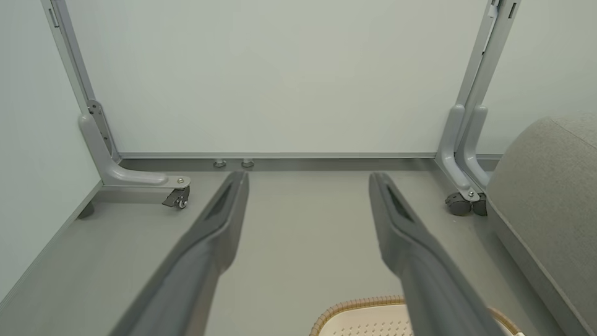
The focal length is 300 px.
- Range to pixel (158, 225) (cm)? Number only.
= 74.3
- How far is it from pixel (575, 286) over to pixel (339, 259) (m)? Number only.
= 0.410
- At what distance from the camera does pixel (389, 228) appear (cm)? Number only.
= 8.6
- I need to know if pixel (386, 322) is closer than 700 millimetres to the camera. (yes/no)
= Yes.
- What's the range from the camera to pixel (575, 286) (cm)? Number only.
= 46.1
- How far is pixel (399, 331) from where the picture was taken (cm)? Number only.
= 46.8
